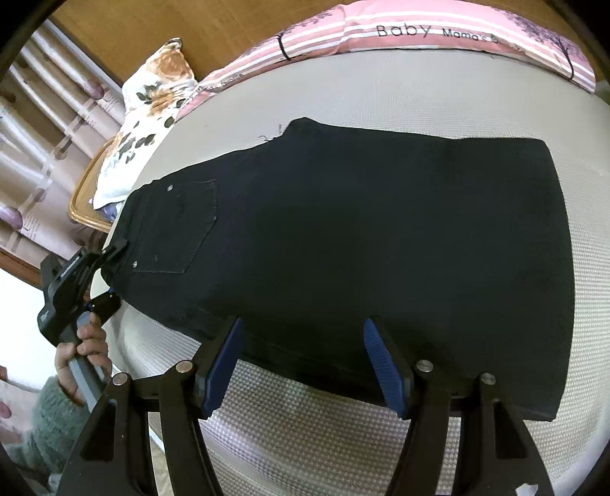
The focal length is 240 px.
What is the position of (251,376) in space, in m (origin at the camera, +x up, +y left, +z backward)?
(-0.084, 0.037, -0.150)

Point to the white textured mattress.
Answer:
(305, 431)

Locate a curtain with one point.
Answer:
[34,152]

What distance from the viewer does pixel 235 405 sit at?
14.4 cm

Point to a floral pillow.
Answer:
(152, 99)

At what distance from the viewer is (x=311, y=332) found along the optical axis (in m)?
0.147

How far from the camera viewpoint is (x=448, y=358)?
0.353 ft

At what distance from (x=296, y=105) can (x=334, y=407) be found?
1.113 ft

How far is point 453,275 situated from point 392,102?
0.206m

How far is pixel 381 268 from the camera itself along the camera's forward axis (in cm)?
14.6

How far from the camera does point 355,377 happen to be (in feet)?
0.408

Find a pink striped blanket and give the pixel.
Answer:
[438,34]

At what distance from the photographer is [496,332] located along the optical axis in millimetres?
99

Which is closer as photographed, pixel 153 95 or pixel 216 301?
pixel 216 301

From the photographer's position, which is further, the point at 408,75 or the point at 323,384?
the point at 408,75

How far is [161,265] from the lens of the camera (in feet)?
0.738

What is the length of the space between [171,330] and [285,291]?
132 mm

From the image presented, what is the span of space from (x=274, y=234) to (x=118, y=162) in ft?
2.470

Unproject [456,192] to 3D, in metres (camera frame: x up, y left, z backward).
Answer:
(0.049, -0.112, -0.141)

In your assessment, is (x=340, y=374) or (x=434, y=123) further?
(x=434, y=123)

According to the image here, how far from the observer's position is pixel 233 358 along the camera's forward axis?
9.3 cm
